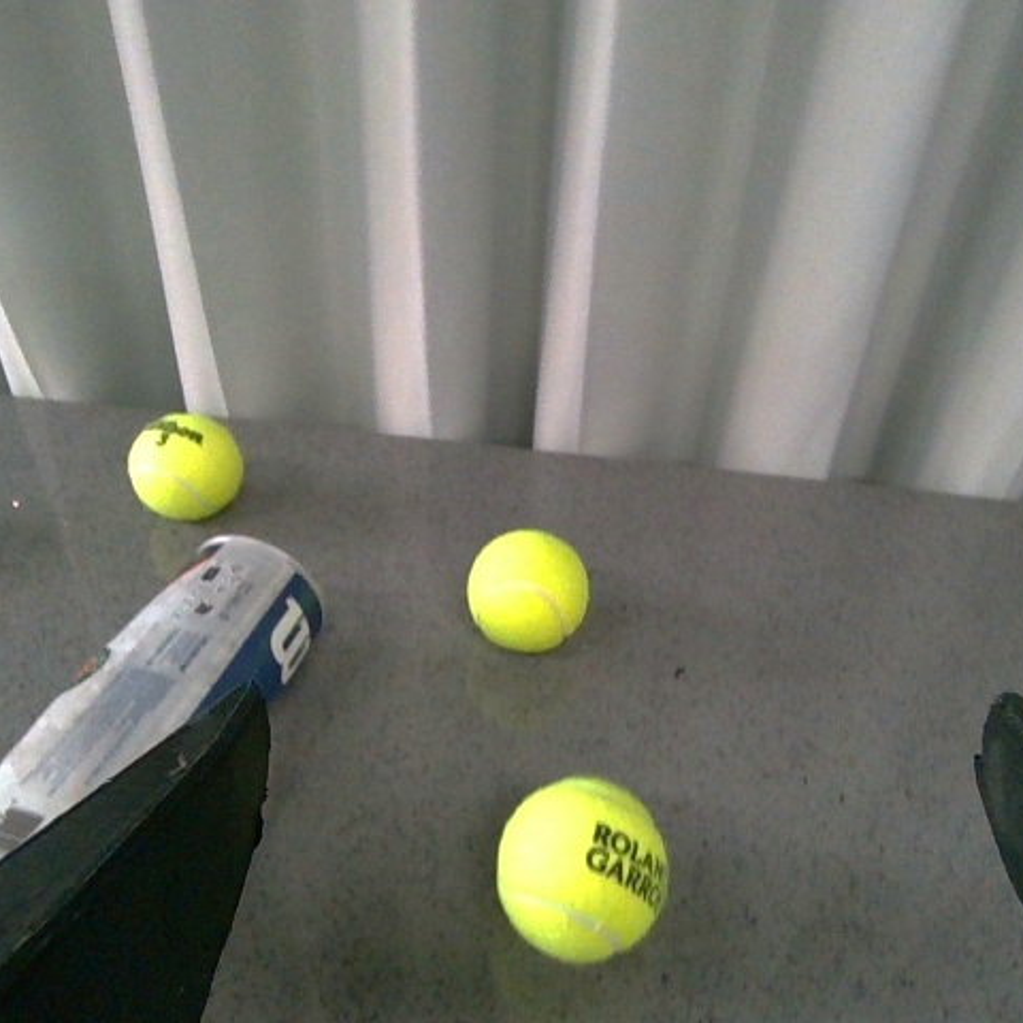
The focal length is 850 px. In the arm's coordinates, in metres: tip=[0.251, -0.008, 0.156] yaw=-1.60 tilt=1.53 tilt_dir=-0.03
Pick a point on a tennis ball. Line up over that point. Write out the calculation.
Tennis ball: pixel (580, 847)
Spot straight below the gripper: below the picture
Offset right in the picture ≈ 0.011 m
Offset up in the picture ≈ 0.123 m
Picture right, in the arm's axes = (cos(yaw), sin(yaw)) = (cos(-1.60), sin(-1.60)) = (-0.029, -1.000)
Picture up, in the arm's axes = (-sin(yaw), cos(yaw)) = (1.000, -0.029)
Move = offset right × picture right + offset up × picture up = 0.011 × (-0.029, -1.000) + 0.123 × (1.000, -0.029) = (0.123, -0.015) m
Target = tip + move = (0.251, -0.008) + (0.123, -0.015) = (0.374, -0.023) m
Length of the move = √(0.123² + (-0.015)²) = 0.124 m
Already lined up (within 0.02 m)? 0.124 ≥ 0.02, so no
